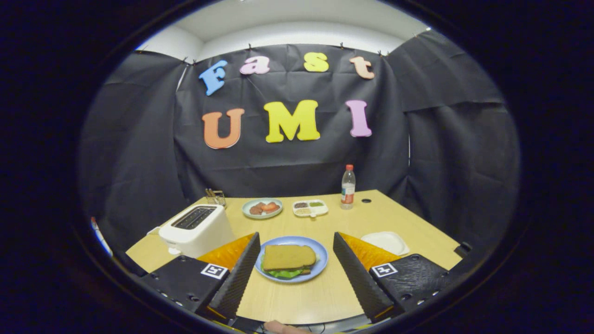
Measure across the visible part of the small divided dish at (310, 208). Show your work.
Real size ≈ 16.7 cm
Opposite edges: (292, 210), (328, 207)
Apparent size = √((328 - 292)² + (210 - 207)²) = 36 px
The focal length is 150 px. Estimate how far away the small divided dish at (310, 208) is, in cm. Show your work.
Depth = focal length · real size / apparent size = 150 · 16.7 / 36 = 69.6 cm
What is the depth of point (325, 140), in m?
0.94
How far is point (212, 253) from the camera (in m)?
0.08
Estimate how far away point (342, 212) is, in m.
0.65
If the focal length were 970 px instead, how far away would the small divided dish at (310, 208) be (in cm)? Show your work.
Depth = focal length · real size / apparent size = 970 · 16.7 / 36 = 450.0 cm
